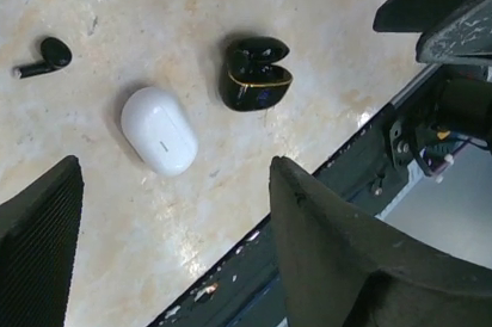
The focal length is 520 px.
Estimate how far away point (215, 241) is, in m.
0.418
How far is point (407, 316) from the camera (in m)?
0.061
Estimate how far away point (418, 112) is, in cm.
54.5
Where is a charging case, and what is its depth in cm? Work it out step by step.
Pixel: (159, 134)
Edge pixels: (133, 145), (185, 119)
Apparent size = √((185 − 133)² + (145 − 119)²) = 58 px
Physical size ≈ 3.8 cm
Distance = focal length × physical size ÷ apparent size = 520 × 3.8 ÷ 58 = 34.1 cm
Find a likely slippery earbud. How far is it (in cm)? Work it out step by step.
Pixel: (57, 55)
Edge pixels: (30, 77), (64, 43)
Apparent size = √((64 − 30)² + (77 − 43)²) = 48 px
Physical size ≈ 2.6 cm
Distance = focal length × physical size ÷ apparent size = 520 × 2.6 ÷ 48 = 28.2 cm
